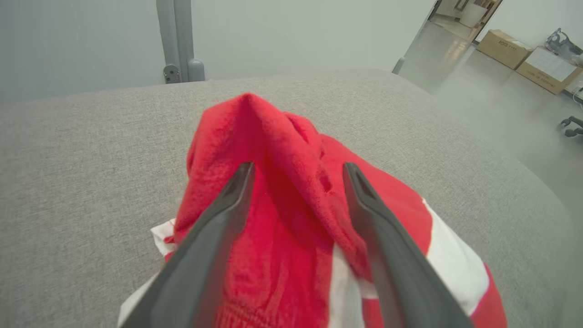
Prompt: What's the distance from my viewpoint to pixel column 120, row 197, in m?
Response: 0.163 meters

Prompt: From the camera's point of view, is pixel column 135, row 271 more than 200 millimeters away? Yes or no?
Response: No

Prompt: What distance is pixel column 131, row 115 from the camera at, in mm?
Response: 230 millimeters

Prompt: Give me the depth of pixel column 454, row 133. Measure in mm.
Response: 380 millimeters

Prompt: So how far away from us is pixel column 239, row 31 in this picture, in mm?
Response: 597 millimeters

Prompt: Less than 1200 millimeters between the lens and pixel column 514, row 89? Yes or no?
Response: No

